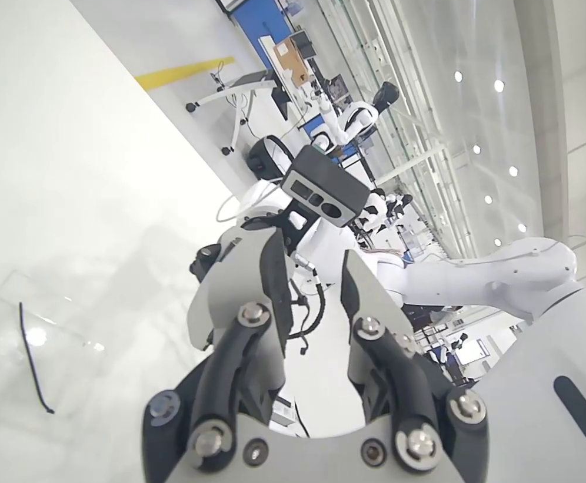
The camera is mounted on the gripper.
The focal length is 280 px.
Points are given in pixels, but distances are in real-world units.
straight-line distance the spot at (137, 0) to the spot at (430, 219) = 5.8 metres.
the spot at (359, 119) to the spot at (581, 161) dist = 3.5 metres.
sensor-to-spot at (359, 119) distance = 2.5 metres.
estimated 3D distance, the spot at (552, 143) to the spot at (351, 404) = 4.6 metres.
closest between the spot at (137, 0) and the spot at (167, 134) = The spot at (167, 134).
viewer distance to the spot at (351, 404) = 2.3 metres.
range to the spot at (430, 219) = 6.0 metres.
